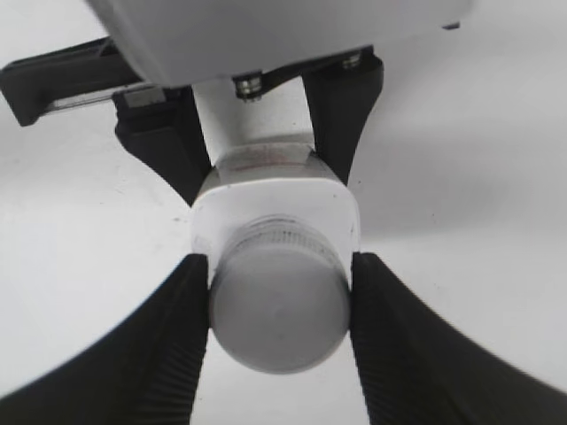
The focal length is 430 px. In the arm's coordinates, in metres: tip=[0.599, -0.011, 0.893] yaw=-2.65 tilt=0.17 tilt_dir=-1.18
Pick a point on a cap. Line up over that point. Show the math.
Cap: pixel (279, 310)
Where the gripper would land: (281, 287)
Offset right in the picture ≈ -0.001 m
Offset up in the picture ≈ -0.002 m
Picture right, in the arm's axes = (cos(yaw), sin(yaw)) = (cos(-2.65), sin(-2.65)) = (-0.882, -0.472)
Picture up, in the arm's axes = (-sin(yaw), cos(yaw)) = (0.472, -0.882)
Move = offset right × picture right + offset up × picture up = -0.001 × (-0.882, -0.472) + (-0.002) × (0.472, -0.882) = (0.000, 0.002) m
Goal = tip + move = (0.599, -0.011) + (0.000, 0.002) = (0.599, -0.009) m
Length of the move = √(0.000² + 0.002²) = 0.002 m
Lined up before the move (within 0.02 m)? 0.002 < 0.02, so yes
